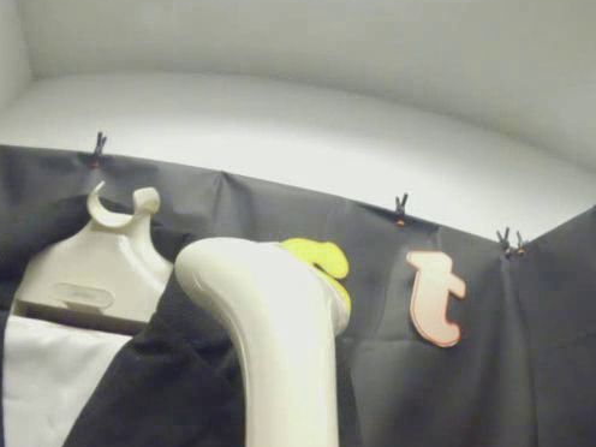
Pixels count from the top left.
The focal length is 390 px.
Tell me the distance between the camera and the point at (213,221). I need it in cm.
86.1cm.
What distance is the point at (339,89) from the camera at, in cm?
180.2cm.
The point at (469,171) and the white inner panel near (48,407): which of them is farther from the lens?
The point at (469,171).
How far apart are the white inner panel near (48,407) and the point at (213,221) in real space, point to point, in cm?
71.2cm.
Estimate the depth separation of the point at (434,257) relative to the point at (374,311). I need it in cm.
15.5cm.
How much farther from the camera is the point at (549,176) than the point at (380,316), in cm?
85.5cm.
